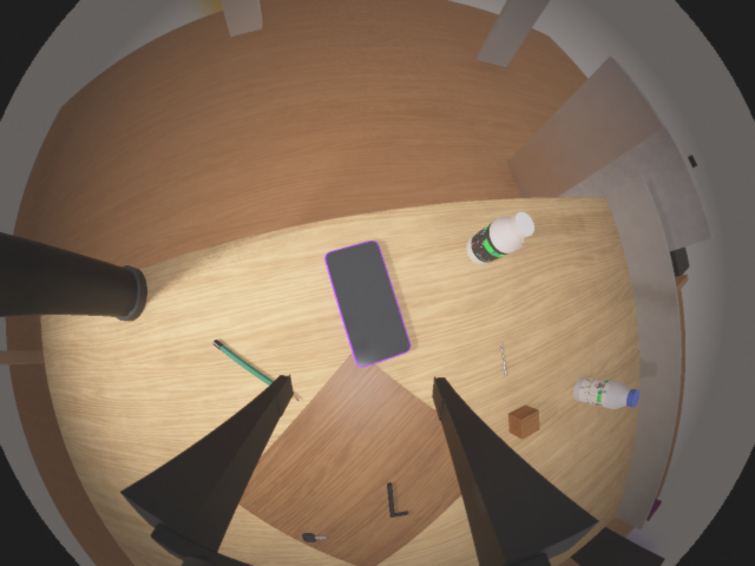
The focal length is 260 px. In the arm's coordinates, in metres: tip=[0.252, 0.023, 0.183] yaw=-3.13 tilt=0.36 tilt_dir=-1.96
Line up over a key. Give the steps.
Key: at (312, 537)
Where the gripper would land: (350, 348)
Offset right in the picture ≈ -0.073 m
Offset up in the picture ≈ -0.329 m
Picture right, in the arm's axes = (cos(yaw), sin(yaw)) = (cos(-3.13), sin(-3.13)) = (-1.000, -0.012)
Picture up, in the arm's axes = (-sin(yaw), cos(yaw)) = (0.012, -1.000)
Move = offset right × picture right + offset up × picture up = -0.073 × (-1.000, -0.012) + (-0.329) × (0.012, -1.000) = (0.069, 0.330) m
Goal = tip + move = (0.252, 0.023) + (0.069, 0.330) = (0.321, 0.353) m
Distance to move = √(0.069² + 0.330²) = 0.337 m
Lined up before the move (within 0.02 m)? 0.337 ≥ 0.02, so no
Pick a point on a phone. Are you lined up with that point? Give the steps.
Phone: at (367, 303)
Where the gripper would land: (350, 348)
Offset right in the picture ≈ 0.022 m
Offset up in the picture ≈ 0.058 m
Picture right, in the arm's axes = (cos(yaw), sin(yaw)) = (cos(-3.13), sin(-3.13)) = (-1.000, -0.012)
Picture up, in the arm's axes = (-sin(yaw), cos(yaw)) = (0.012, -1.000)
Move = offset right × picture right + offset up × picture up = 0.022 × (-1.000, -0.012) + 0.058 × (0.012, -1.000) = (-0.021, -0.058) m
Goal = tip + move = (0.252, 0.023) + (-0.021, -0.058) = (0.231, -0.035) m
Distance to move = √((-0.021)² + (-0.058)²) = 0.062 m
Lined up (within 0.02 m)? 0.062 ≥ 0.02, so no
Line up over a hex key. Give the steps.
Hex key: at (392, 502)
Where the gripper would land: (350, 348)
Offset right in the picture ≈ 0.055 m
Offset up in the picture ≈ -0.247 m
Picture right, in the arm's axes = (cos(yaw), sin(yaw)) = (cos(-3.13), sin(-3.13)) = (-1.000, -0.012)
Picture up, in the arm's axes = (-sin(yaw), cos(yaw)) = (0.012, -1.000)
Move = offset right × picture right + offset up × picture up = 0.055 × (-1.000, -0.012) + (-0.247) × (0.012, -1.000) = (-0.058, 0.246) m
Goal = tip + move = (0.252, 0.023) + (-0.058, 0.246) = (0.194, 0.269) m
Distance to move = √((-0.058)² + 0.246²) = 0.253 m
Lined up before the move (within 0.02 m)? 0.253 ≥ 0.02, so no
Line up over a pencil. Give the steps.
Pencil: at (244, 364)
Where the gripper would land: (350, 348)
Offset right in the picture ≈ -0.140 m
Offset up in the picture ≈ -0.026 m
Picture right, in the arm's axes = (cos(yaw), sin(yaw)) = (cos(-3.13), sin(-3.13)) = (-1.000, -0.012)
Picture up, in the arm's axes = (-sin(yaw), cos(yaw)) = (0.012, -1.000)
Move = offset right × picture right + offset up × picture up = -0.140 × (-1.000, -0.012) + (-0.026) × (0.012, -1.000) = (0.140, 0.028) m
Goal = tip + move = (0.252, 0.023) + (0.140, 0.028) = (0.392, 0.051) m
Distance to move = √(0.140² + 0.028²) = 0.143 m
Lined up before the move (within 0.02 m)? 0.143 ≥ 0.02, so no
